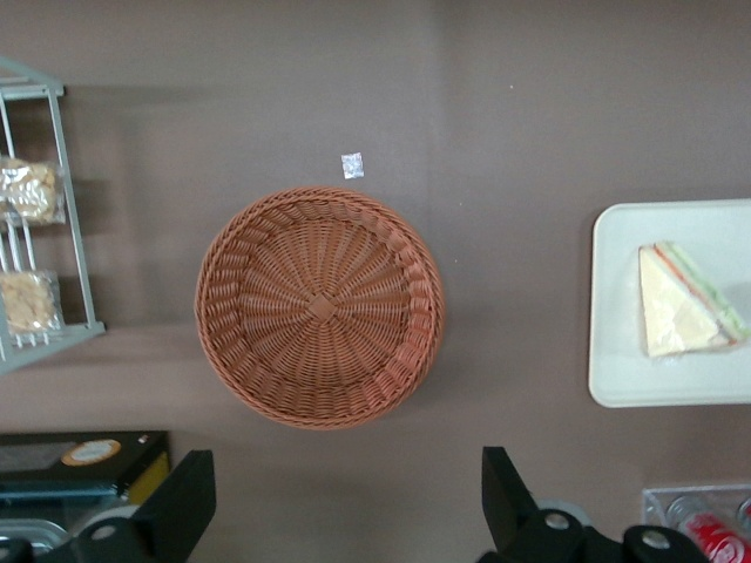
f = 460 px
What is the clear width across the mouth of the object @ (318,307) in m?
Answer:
0.27
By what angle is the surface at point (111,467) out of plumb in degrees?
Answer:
1
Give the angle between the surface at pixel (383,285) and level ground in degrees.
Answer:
1
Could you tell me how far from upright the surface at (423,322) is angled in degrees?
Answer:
33
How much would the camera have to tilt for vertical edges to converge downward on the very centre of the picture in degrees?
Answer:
7
